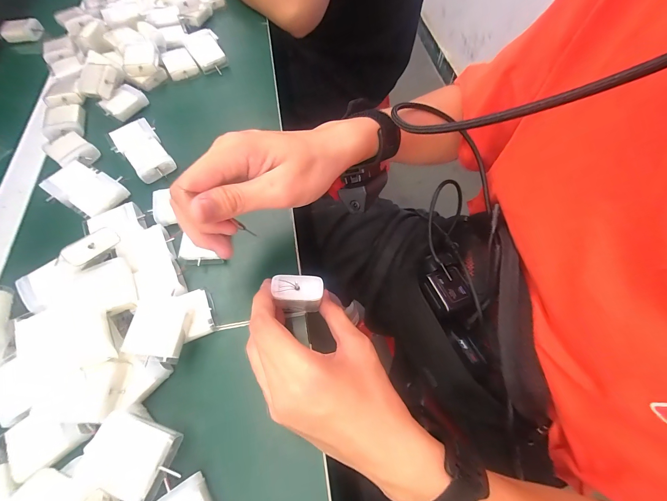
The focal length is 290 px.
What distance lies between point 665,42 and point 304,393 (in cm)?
30.9

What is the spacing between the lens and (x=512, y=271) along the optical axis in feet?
0.989

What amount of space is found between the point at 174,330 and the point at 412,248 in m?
0.357

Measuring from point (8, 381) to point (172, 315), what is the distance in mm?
133

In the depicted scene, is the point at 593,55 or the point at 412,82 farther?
the point at 412,82

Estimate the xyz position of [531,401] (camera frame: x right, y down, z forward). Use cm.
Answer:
(20.4, 15.6, 29.8)

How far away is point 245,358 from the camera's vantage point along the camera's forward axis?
0.965 feet

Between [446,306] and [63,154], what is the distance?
489 millimetres

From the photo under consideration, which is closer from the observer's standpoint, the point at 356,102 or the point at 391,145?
the point at 391,145

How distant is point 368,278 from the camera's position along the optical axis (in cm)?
49.5

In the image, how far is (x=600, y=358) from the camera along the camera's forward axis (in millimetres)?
228

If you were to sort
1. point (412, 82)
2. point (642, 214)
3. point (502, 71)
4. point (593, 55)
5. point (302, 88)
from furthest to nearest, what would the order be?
point (412, 82) → point (302, 88) → point (502, 71) → point (593, 55) → point (642, 214)

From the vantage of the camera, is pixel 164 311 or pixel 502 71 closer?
pixel 164 311

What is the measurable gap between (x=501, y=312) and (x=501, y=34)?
1.582m

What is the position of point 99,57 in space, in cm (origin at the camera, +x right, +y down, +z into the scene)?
(-33.4, -27.5, 41.4)

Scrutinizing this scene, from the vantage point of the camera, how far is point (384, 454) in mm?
193

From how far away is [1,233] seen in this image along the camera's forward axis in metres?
0.320

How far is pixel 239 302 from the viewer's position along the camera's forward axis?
11.68 inches

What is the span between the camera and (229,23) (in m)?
0.513

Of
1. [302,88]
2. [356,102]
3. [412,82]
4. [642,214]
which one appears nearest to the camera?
[642,214]

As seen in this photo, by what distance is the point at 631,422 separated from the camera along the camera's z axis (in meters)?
0.216

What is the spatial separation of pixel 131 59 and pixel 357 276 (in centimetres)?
46.8

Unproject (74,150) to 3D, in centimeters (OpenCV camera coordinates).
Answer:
(-31.0, -11.9, 34.7)
